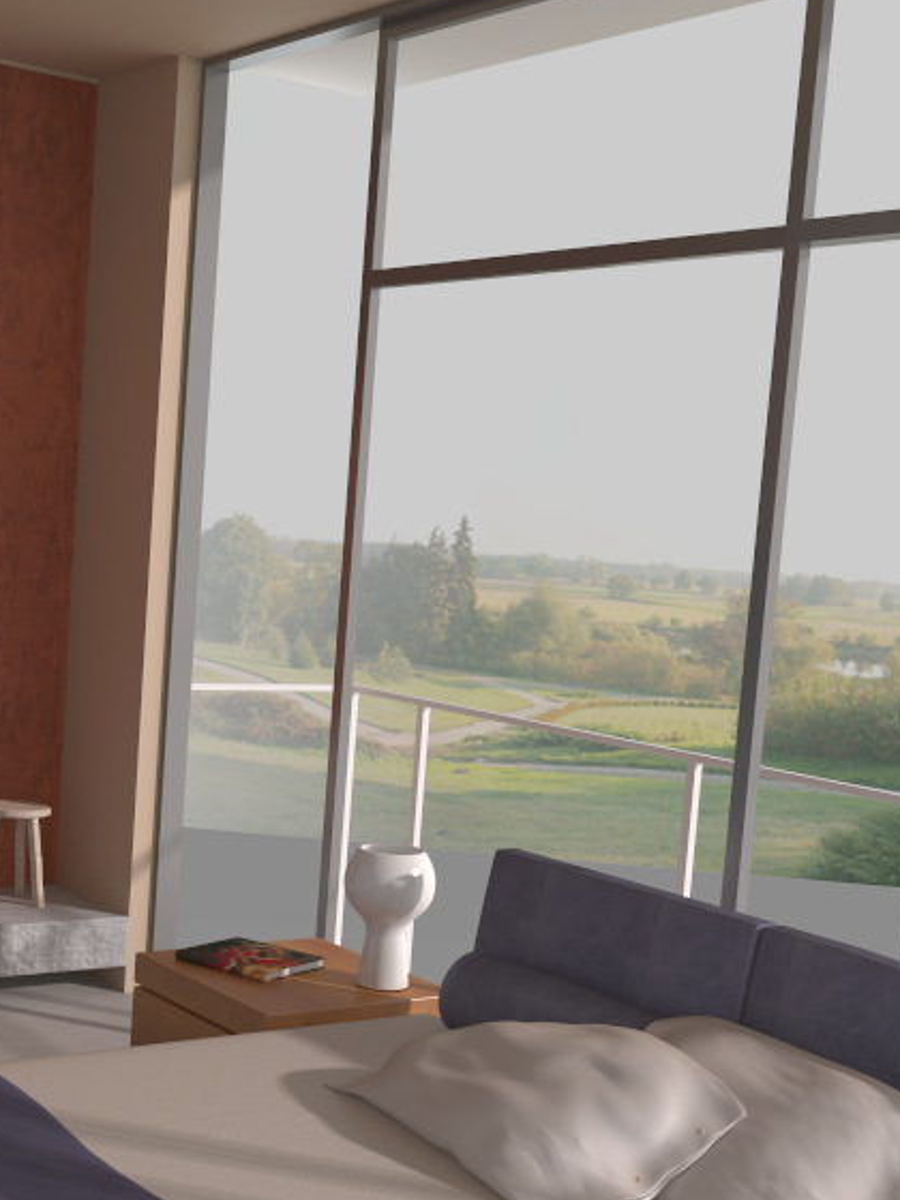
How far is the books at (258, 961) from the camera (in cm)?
478.7
